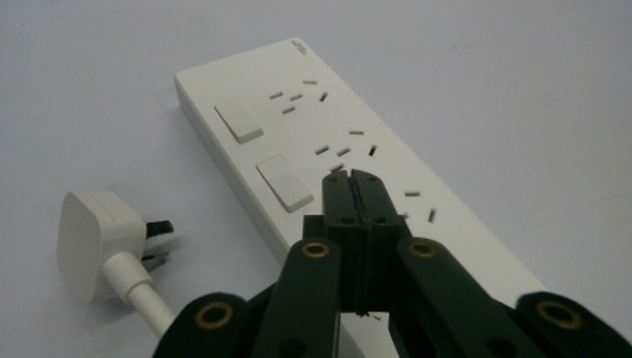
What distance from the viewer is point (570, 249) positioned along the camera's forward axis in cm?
18.1

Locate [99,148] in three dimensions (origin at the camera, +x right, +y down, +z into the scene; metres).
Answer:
(-0.119, -0.017, 0.176)

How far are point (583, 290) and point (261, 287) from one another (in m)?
0.166

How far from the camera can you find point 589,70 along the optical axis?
0.939 feet

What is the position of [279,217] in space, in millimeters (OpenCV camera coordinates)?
(-16, 16, 141)

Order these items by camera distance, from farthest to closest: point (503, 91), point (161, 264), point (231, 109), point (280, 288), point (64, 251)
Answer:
point (503, 91) > point (231, 109) > point (161, 264) > point (64, 251) > point (280, 288)

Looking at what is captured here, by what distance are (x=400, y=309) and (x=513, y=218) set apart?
15.0cm

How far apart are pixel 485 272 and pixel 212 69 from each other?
175 millimetres

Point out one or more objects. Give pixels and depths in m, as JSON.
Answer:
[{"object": "white moulded plug", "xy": [96, 239], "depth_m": 0.110}]

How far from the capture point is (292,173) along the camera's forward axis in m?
0.151

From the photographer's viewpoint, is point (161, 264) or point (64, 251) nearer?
point (64, 251)

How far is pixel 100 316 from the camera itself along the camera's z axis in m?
0.132

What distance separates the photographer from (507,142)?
221mm

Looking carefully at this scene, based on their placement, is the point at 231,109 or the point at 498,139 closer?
the point at 231,109

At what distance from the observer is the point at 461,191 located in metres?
0.193

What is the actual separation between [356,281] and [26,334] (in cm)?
13.6

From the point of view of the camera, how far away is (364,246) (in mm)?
77

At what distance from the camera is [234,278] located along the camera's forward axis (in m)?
0.148
